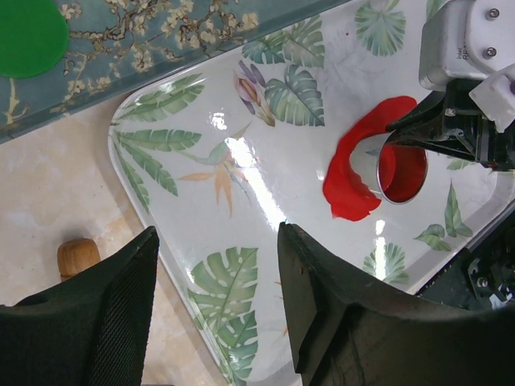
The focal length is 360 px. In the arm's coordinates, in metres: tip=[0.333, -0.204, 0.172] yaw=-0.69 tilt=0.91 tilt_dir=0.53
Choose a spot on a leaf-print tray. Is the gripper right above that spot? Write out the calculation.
Leaf-print tray: at (226, 133)
Where the gripper would land: (148, 204)
Offset right in the image ≈ 0.066 m
Offset up in the image ≈ 0.060 m
Image right, in the arm's axes = (cos(yaw), sin(yaw)) = (cos(-0.69), sin(-0.69)) = (0.771, -0.637)
Image up, in the arm's axes = (-sin(yaw), cos(yaw)) = (0.637, 0.771)
Move = offset right × image right + offset up × image up = 0.066 × (0.771, -0.637) + 0.060 × (0.637, 0.771) = (0.089, 0.004) m
Goal = tip + move = (0.333, -0.204) + (0.089, 0.004) = (0.422, -0.200) m
Distance to move = √(0.089² + 0.004²) = 0.089 m
Lined up (within 0.02 m)? 0.089 ≥ 0.02, so no
